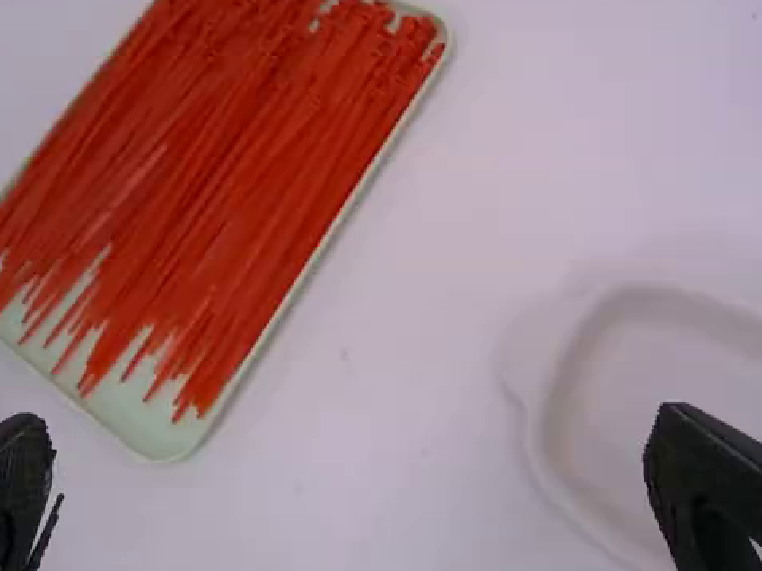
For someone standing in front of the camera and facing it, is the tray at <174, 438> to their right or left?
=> right
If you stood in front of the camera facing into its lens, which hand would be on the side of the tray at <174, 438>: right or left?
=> right
